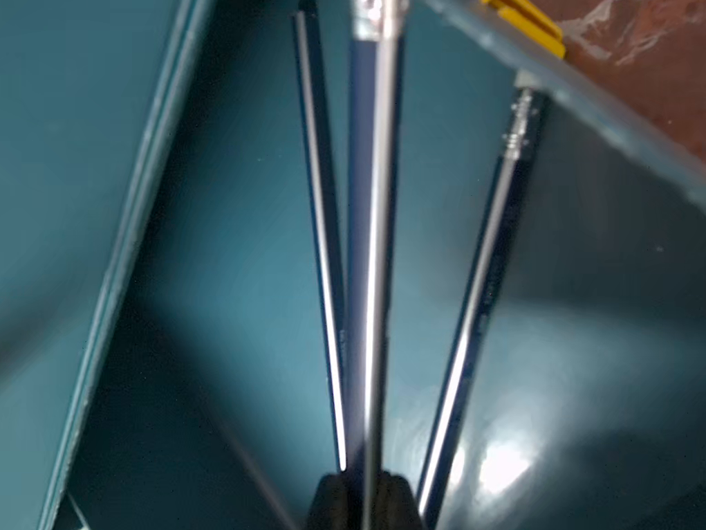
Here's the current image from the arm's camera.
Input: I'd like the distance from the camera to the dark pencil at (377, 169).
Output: 67 millimetres
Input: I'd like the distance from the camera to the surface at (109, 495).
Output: 167 millimetres
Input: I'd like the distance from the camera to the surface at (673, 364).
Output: 105 millimetres
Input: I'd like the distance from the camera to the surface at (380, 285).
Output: 76 millimetres
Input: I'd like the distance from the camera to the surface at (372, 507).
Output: 89 millimetres
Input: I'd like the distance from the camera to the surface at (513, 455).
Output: 133 millimetres
